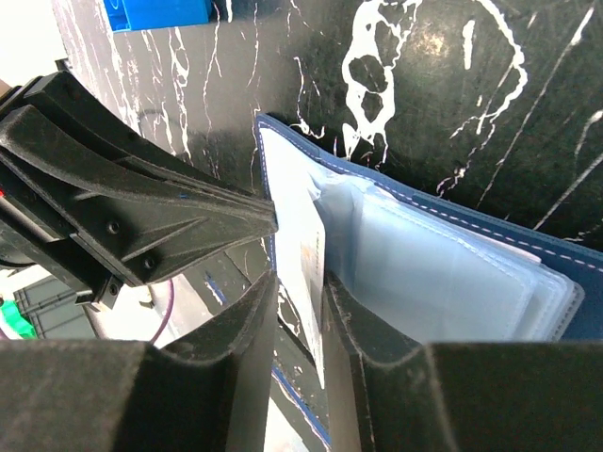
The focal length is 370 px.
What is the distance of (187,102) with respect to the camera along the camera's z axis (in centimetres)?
24.9

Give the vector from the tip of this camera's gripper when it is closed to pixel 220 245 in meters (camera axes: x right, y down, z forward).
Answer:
(-0.042, -0.011, 0.051)

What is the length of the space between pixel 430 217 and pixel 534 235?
0.088 ft

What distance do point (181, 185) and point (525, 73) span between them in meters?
0.144

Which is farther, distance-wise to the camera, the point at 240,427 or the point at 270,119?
the point at 270,119

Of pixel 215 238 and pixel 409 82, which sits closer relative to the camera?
pixel 409 82

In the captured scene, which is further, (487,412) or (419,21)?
(419,21)

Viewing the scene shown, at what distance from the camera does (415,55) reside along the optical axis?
0.107 metres

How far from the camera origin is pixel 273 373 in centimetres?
31.5

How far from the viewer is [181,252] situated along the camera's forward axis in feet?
0.667

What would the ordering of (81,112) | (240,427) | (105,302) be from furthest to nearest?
(105,302) > (81,112) > (240,427)

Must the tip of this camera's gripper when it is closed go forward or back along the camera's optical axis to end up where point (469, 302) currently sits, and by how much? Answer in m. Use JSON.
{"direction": "back", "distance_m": 0.048}

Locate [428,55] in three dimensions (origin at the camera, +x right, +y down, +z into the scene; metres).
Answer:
(0.036, -0.049, 0.104)

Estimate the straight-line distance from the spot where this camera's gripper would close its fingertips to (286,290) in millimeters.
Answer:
82

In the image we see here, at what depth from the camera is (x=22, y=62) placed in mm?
537

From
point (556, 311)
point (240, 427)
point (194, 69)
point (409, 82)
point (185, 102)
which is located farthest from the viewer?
point (185, 102)

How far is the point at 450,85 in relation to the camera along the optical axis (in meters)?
0.102

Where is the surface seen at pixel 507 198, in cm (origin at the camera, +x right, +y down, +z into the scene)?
(5.7, -0.9, 10.1)

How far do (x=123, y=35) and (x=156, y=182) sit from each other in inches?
8.05

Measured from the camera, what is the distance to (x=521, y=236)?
96mm

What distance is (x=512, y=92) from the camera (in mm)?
90

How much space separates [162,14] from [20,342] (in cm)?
17.4

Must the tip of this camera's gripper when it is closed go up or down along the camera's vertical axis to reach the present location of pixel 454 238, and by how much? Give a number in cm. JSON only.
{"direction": "up", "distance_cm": 1.7}

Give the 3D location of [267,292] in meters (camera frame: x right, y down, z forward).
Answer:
(-0.011, 0.020, 0.117)

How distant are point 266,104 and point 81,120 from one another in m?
0.082

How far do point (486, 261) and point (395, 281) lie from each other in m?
0.034

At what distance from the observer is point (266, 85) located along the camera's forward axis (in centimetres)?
17.0
